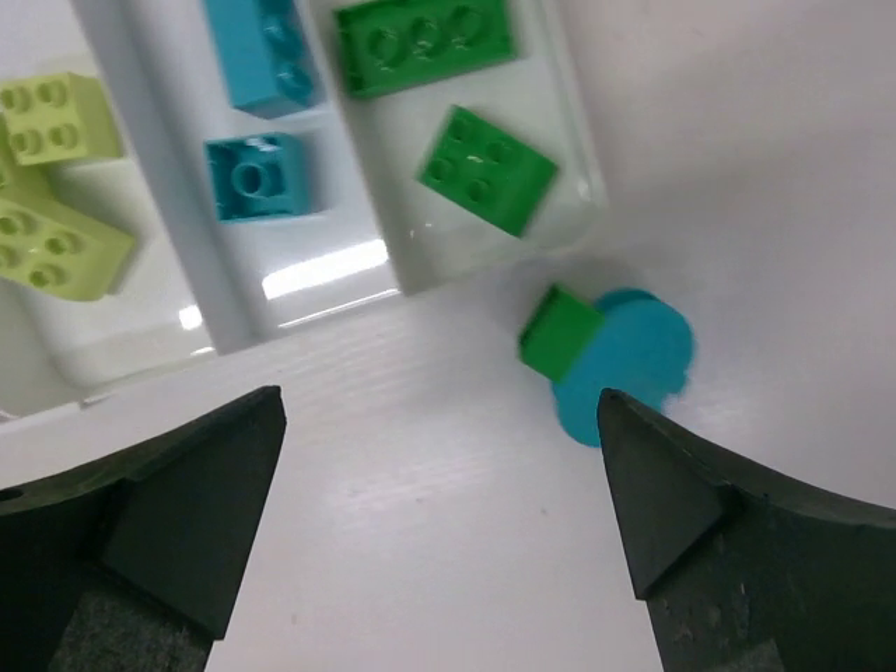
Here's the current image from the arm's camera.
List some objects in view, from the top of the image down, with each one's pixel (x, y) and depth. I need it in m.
- green toy block: [388, 46]; 0.207 m
- blue toy block: [266, 67]; 0.190 m
- green toy block: [62, 116]; 0.214 m
- green toy block: [489, 172]; 0.205 m
- blue toy block: [262, 177]; 0.209 m
- yellow-green toy block: [31, 179]; 0.224 m
- green toy block: [48, 247]; 0.212 m
- white divided tray: [195, 286]; 0.220 m
- green toy block: [563, 324]; 0.206 m
- blue round object: [643, 347]; 0.205 m

